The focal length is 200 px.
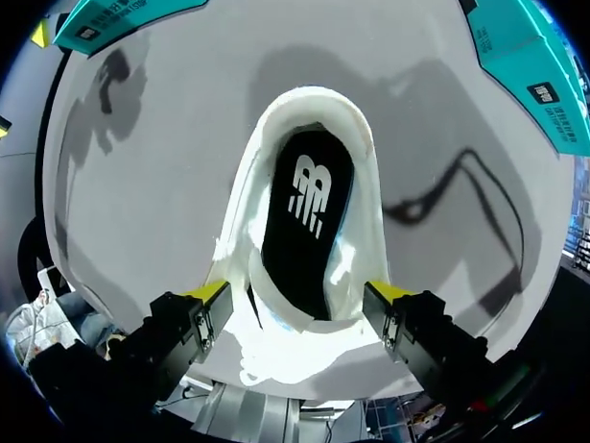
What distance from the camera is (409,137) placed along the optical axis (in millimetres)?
169

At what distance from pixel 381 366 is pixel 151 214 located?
0.400m

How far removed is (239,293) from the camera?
5.03 inches

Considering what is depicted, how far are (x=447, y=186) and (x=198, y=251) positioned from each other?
0.955ft

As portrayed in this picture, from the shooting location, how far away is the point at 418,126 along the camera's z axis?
0.165 m

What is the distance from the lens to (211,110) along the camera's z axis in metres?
0.177

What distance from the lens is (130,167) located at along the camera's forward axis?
0.198 metres

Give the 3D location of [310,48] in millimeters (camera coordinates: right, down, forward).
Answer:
(15, -177, 154)

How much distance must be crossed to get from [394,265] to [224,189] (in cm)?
19.8

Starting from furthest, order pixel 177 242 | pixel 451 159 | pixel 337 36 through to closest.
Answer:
pixel 177 242 → pixel 451 159 → pixel 337 36

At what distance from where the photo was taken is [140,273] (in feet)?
0.767

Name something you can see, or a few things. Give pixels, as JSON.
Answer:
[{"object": "black insole", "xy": [308, 209]}]

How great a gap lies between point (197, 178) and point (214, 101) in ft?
0.276

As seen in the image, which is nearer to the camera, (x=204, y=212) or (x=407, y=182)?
(x=407, y=182)

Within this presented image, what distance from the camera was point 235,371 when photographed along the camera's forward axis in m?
0.265

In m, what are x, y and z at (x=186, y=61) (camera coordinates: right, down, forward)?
(-0.133, -0.190, 0.162)

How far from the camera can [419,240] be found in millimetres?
193

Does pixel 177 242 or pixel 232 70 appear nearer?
pixel 232 70
